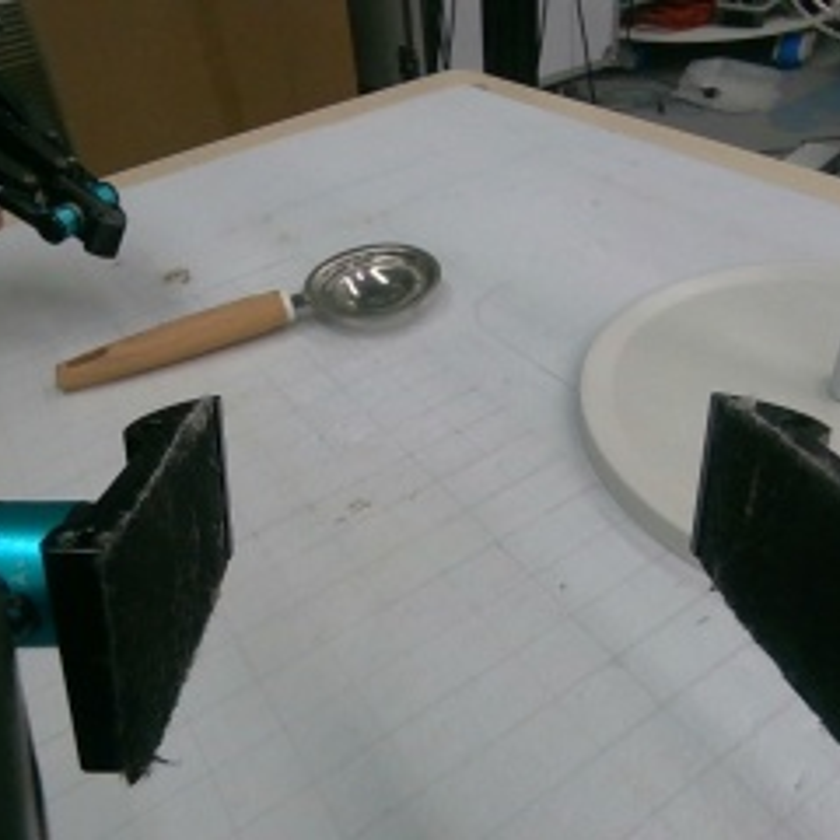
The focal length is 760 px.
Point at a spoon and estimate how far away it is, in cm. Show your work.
Position in the image: (372, 281)
Opposite edges: (116, 340), (438, 271)
Size in pixels = √((438 - 116)² + (340 - 271)²) = 329 px
True size ≈ 16.9 cm
Depth = focal length × true size / size in pixels = 760 × 16.9 / 329 = 39.0 cm
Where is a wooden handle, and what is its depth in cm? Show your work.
Position in the image: (253, 316)
Opposite edges: (56, 378), (290, 305)
Size in pixels = √((290 - 56)² + (378 - 305)²) = 245 px
True size ≈ 12.1 cm
Depth = focal length × true size / size in pixels = 760 × 12.1 / 245 = 37.5 cm
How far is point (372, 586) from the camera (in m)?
0.264
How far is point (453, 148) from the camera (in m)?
0.574
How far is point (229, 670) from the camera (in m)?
0.246
